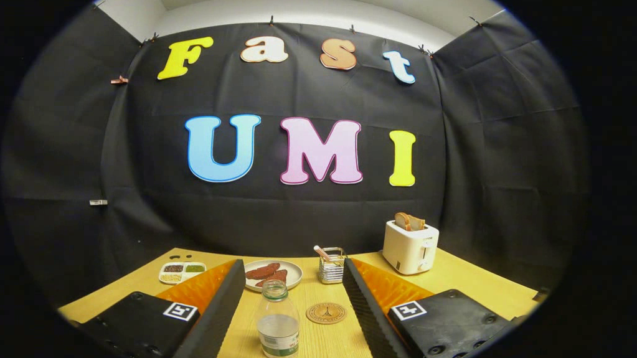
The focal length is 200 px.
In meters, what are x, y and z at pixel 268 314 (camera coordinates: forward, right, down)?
(0.205, -0.061, 0.206)

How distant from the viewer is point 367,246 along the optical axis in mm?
846

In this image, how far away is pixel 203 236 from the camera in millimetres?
694

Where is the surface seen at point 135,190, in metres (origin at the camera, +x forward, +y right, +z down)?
(0.627, -0.799, 0.061)

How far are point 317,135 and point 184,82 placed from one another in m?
0.692

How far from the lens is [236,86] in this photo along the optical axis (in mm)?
746

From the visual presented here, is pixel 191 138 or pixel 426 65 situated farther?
pixel 426 65

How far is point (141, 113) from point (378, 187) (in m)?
1.178

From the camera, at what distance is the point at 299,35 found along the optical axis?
84.1 centimetres

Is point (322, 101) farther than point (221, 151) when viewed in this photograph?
Yes

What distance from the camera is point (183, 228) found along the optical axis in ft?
2.235

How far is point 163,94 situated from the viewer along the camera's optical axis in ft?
2.174

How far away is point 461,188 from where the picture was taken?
0.937 metres

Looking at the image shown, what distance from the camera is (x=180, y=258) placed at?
58.3 cm

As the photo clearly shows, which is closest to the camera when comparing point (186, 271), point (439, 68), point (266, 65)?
point (186, 271)

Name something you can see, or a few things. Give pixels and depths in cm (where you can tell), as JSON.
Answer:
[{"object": "round wooden coaster", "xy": [325, 312], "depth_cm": 36.9}, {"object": "small metal-ribbed glass cup", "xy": [331, 265]}, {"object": "small clear bottle", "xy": [277, 322]}, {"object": "white toaster", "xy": [410, 245], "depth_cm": 53.4}]

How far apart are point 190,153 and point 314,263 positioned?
668 mm

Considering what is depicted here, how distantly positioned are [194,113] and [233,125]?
0.194 m
